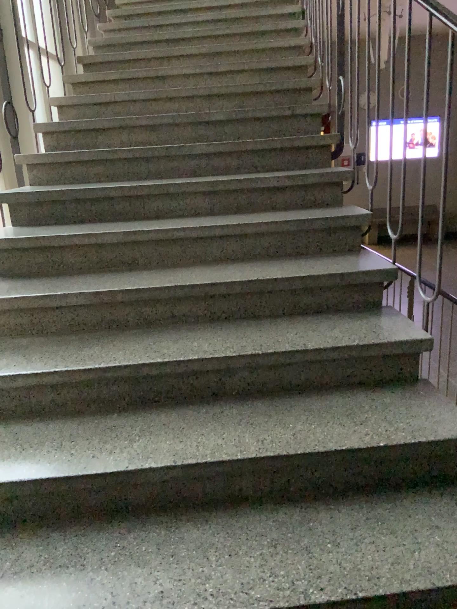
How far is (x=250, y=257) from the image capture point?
6.77ft

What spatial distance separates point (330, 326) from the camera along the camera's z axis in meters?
1.72

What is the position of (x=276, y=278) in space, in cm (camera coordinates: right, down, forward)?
(18, -7, 182)

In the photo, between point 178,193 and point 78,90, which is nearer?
point 178,193

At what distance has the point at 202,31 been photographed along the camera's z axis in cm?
387

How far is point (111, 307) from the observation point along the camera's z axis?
5.91 feet

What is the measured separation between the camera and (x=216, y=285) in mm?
1821

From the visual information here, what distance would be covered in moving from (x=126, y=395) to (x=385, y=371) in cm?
83

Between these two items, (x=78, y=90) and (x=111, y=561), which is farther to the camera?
(x=78, y=90)

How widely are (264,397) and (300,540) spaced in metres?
0.47

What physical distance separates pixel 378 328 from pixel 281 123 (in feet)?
4.94

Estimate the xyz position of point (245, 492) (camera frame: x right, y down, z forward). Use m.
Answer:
(0.05, 0.52, 1.35)

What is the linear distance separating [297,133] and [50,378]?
1.83 metres

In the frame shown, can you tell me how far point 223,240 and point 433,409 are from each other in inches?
40.7

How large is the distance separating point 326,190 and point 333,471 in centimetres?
139

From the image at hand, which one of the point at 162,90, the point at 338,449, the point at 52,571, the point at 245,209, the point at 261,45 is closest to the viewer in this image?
the point at 52,571

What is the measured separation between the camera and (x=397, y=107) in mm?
1709

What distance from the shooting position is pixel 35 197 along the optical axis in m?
2.29

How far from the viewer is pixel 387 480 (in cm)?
137

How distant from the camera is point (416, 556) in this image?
45.0 inches

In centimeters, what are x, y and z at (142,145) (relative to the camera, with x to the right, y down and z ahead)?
(-45, -81, 269)

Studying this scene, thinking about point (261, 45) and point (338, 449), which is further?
point (261, 45)

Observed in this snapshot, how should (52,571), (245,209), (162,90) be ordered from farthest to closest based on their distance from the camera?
(162,90), (245,209), (52,571)
